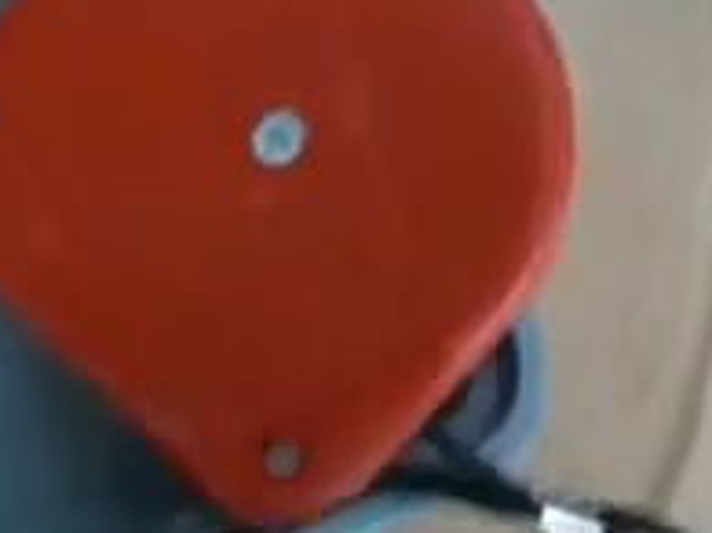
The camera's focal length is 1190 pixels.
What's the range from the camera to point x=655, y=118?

17.8 cm from the camera.

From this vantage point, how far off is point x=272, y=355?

Roughly 10.6 cm.

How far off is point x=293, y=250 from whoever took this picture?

That's 10.8 cm.

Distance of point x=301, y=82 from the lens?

The camera is 11.2 cm from point x=301, y=82.

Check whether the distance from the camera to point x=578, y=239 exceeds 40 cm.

No.

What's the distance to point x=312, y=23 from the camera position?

Roughly 11.3 cm.

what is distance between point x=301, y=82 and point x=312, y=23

Best guess: 0.6 cm.

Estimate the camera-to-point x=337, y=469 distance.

Approximately 10.4 cm.

